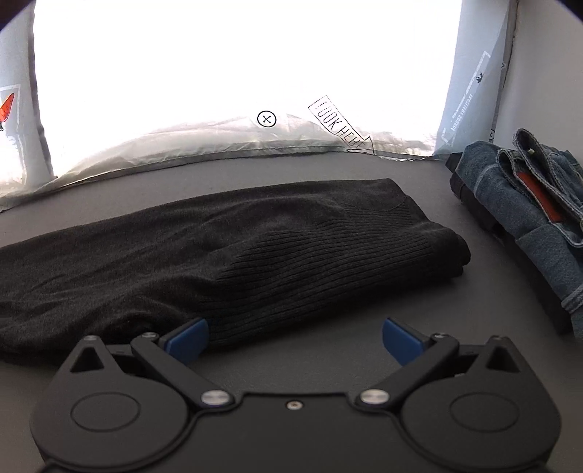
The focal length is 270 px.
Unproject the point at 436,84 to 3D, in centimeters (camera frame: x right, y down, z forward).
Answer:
(24.8, -30.3, 37.2)

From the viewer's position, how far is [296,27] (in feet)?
0.91

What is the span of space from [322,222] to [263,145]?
0.21 m

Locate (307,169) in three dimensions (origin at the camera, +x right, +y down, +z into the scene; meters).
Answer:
(0.014, -0.115, 0.361)

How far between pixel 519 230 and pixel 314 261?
0.20 meters

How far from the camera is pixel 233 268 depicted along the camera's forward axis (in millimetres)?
180

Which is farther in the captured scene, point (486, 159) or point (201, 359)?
point (486, 159)

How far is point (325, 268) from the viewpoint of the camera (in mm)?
189

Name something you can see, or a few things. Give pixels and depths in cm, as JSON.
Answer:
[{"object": "black ribbed knit garment", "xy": [255, 247], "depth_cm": 19.4}, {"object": "white translucent tent wall", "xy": [255, 73], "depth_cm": 32.1}]

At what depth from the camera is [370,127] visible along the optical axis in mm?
425

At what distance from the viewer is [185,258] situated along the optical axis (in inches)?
7.89

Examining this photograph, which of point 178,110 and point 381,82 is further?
point 381,82

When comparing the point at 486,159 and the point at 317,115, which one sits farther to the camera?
the point at 317,115

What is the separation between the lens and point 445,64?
34.5 centimetres

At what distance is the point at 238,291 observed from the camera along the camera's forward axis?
0.555 feet

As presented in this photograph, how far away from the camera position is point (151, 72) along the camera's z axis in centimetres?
25.5

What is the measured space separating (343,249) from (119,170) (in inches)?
13.11

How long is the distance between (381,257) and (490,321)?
0.401 ft
